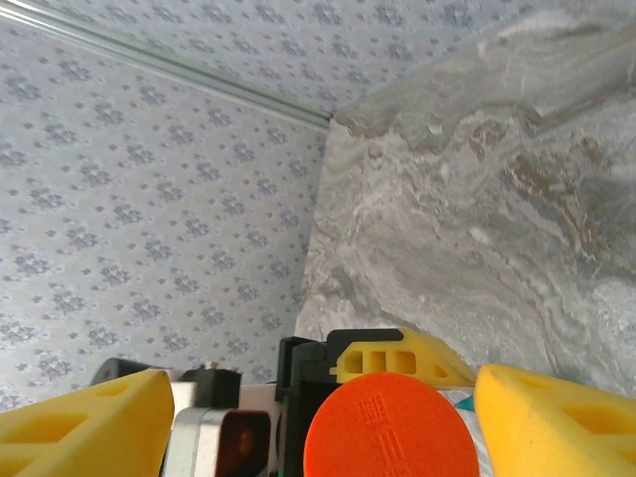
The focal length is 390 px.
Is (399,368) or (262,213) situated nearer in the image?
(399,368)

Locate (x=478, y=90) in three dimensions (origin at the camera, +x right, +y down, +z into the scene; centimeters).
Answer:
(20.1, -18.7, 48.6)

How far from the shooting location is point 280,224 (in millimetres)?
867

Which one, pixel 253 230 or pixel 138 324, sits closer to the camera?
pixel 138 324

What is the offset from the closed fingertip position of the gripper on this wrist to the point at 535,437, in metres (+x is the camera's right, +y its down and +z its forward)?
(0.038, 0.001, -0.024)

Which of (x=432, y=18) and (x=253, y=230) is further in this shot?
(x=253, y=230)

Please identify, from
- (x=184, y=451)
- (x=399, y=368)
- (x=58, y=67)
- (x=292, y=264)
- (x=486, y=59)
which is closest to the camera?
(x=184, y=451)

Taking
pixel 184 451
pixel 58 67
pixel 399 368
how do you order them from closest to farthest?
pixel 184 451 → pixel 399 368 → pixel 58 67

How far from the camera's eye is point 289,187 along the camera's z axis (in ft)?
2.875

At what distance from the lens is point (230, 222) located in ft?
2.677

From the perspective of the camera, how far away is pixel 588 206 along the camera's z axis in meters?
0.345

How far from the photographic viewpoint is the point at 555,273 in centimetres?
36.1

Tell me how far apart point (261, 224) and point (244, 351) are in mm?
276

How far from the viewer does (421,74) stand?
59.6 centimetres

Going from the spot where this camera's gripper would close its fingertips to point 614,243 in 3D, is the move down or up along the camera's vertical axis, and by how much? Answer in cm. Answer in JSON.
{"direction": "up", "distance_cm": 3.1}

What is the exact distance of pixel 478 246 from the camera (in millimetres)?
444

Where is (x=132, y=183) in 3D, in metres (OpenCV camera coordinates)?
(-0.353, -0.105, 0.730)

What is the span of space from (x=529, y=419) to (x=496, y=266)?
1.244 feet

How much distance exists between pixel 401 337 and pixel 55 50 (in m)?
0.794

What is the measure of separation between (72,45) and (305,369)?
76.6cm

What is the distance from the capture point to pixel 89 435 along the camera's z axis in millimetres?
63

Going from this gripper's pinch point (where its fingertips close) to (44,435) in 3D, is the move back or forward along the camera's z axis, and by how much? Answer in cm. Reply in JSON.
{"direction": "back", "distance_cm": 2.2}

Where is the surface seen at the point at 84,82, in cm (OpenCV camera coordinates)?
(-42.2, -28.1, 69.1)

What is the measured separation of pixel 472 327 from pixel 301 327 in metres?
0.425

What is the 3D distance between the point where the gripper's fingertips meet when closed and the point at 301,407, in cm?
11.5

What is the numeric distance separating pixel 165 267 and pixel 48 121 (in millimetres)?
324

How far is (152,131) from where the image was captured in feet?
2.442
